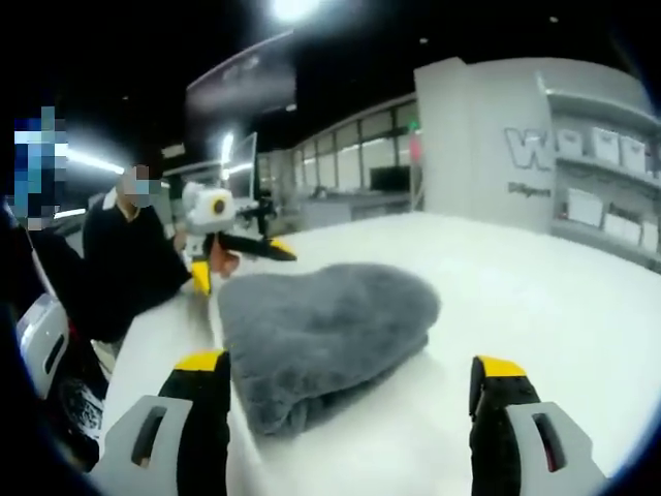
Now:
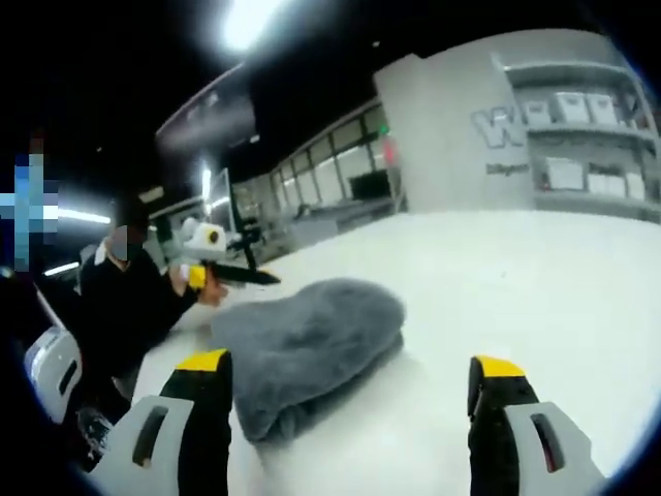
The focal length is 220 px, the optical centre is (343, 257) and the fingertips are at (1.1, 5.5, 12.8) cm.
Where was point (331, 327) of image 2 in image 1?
[362, 312]
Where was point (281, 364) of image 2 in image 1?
[306, 347]
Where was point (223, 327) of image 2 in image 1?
[237, 297]
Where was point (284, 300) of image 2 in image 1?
[309, 276]
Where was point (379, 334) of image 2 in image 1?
[415, 328]
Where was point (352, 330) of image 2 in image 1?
[387, 319]
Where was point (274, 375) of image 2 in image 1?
[297, 360]
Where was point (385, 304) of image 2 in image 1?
[424, 297]
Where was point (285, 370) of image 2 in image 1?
[310, 355]
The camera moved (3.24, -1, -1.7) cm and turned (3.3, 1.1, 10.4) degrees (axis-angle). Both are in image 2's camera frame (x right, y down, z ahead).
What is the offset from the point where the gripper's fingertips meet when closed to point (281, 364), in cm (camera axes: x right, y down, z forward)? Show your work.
Same point in image 1: (306, 347)
Lens distortion: too large to triangulate
Depth ≈ 14.6 cm
Right of the camera ≈ -4.6 cm
Down from the camera ≈ 7.9 cm
Offset = (right, down, depth) - fingertips = (-4.6, 7.9, 14.6) - (1.1, 5.5, 12.8) = (-5.7, 2.4, 1.8) cm
If I closed now, would that point be between the fingertips? no
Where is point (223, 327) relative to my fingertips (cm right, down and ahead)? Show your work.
Same point in image 1: (237, 297)
Lens distortion: too large to triangulate
Depth ≈ 20.5 cm
Right of the camera ≈ -13.0 cm
Down from the camera ≈ 7.5 cm
Offset = (right, down, depth) - fingertips = (-13.0, 7.5, 20.5) - (1.1, 5.5, 12.8) = (-14.1, 2.0, 7.7) cm
If I closed now, would that point be between the fingertips? no
